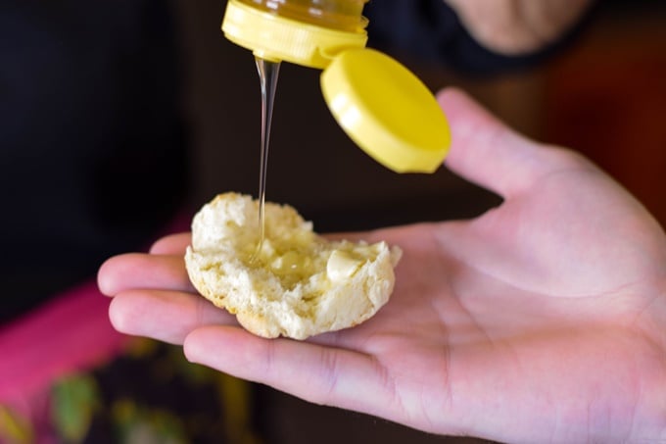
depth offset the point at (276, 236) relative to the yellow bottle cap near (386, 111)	0.07 m
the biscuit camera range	0.39 m
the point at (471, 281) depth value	0.40 m
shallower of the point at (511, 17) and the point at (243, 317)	the point at (243, 317)
